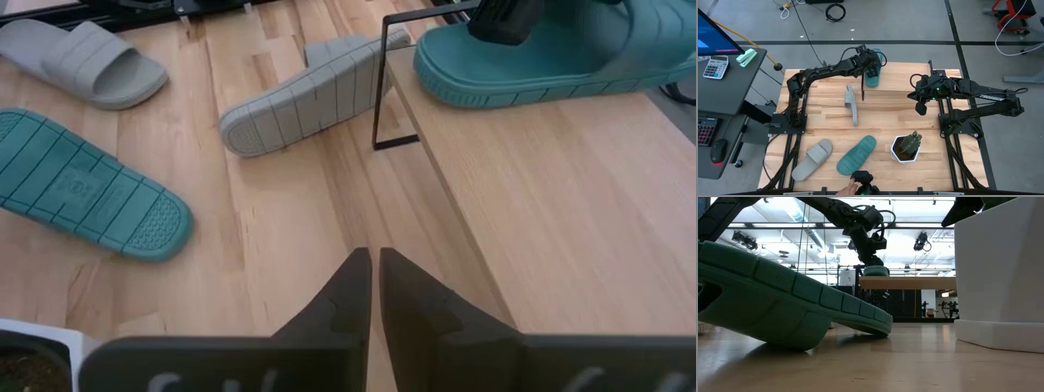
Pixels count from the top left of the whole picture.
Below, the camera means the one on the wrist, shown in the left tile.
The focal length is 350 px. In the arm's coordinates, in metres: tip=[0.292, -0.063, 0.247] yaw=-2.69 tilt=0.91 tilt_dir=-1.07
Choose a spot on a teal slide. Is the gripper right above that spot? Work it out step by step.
Teal slide: pixel (544, 60)
Spot straight below the gripper: (372, 363)
Error right in the picture: about 0.145 m
Error up in the picture: about 0.202 m
Picture right, in the arm's axes = (cos(yaw), sin(yaw)) = (cos(-2.69), sin(-2.69)) = (-0.900, -0.436)
Picture up, in the arm's axes = (-sin(yaw), cos(yaw)) = (0.436, -0.900)
Move = error right * picture right + error up * picture up = 0.145 * (-0.900, -0.436) + 0.202 * (0.436, -0.900) = (-0.042, -0.245) m
Goal = tip + move = (0.292, -0.063) + (-0.042, -0.245) = (0.250, -0.308) m
Length of the move = sqrt((-0.042)^2 + (-0.245)^2) = 0.249 m
Lined up (within 0.02 m)? 0.249 >= 0.02, so no
